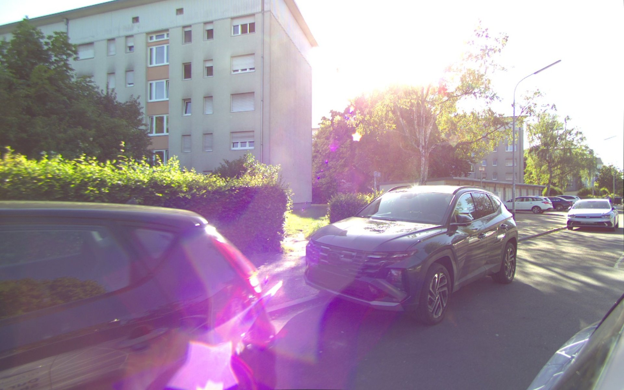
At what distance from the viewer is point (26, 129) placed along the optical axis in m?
8.95

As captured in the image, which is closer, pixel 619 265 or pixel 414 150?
pixel 619 265

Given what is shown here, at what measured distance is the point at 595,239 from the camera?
35.4 feet

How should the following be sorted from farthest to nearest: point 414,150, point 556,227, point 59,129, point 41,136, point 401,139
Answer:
point 401,139, point 414,150, point 556,227, point 59,129, point 41,136

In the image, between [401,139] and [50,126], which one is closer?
[50,126]

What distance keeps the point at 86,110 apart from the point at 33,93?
156 centimetres

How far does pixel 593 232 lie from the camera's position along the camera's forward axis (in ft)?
42.8

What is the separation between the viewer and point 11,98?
402 inches

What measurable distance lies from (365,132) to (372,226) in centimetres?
2455

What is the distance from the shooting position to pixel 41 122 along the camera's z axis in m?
8.97

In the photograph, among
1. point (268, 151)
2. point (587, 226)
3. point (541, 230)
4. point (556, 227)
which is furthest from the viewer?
point (268, 151)

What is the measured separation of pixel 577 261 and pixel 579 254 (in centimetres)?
99

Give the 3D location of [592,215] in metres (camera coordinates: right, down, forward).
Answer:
(12.77, 1.07, 14.45)

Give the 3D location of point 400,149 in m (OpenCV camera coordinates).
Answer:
(9.17, -3.93, 31.81)

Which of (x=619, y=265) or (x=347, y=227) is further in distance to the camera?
(x=619, y=265)

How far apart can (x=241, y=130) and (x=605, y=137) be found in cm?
4680

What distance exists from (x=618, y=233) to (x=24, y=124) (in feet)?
67.5

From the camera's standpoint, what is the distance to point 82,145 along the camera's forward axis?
30.8ft

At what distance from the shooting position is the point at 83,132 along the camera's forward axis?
1003 centimetres

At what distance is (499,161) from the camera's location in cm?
6300

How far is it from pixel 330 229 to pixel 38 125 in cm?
918

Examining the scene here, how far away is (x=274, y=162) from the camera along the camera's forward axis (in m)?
22.8

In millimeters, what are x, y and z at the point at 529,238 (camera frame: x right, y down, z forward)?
(7731, 1592, 11255)
